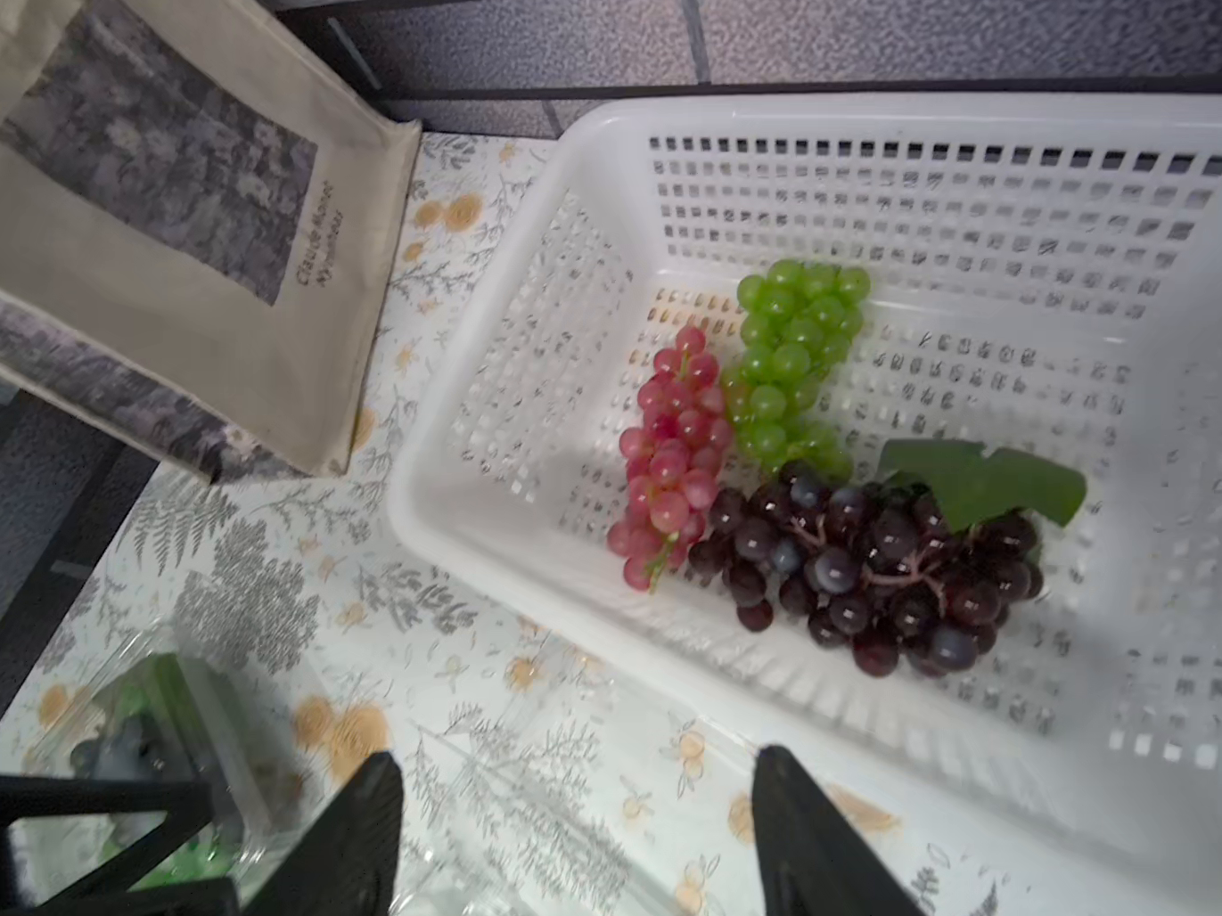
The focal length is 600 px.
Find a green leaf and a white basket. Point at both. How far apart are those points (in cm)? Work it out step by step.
Green leaf: at (980, 486), depth ≈ 23.4 cm
White basket: at (1123, 260), depth ≈ 27.9 cm
Difference in the image plane ≈ 13.7 cm
Depth difference = 27.9 - 23.4 = 4.5 cm
Total distance = √(difference in the image plane² + depth difference²) = √(13.7² + 4.5²) = 14.4 cm
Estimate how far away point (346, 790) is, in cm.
8.3
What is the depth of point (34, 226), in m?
0.34
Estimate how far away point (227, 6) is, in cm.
49.4
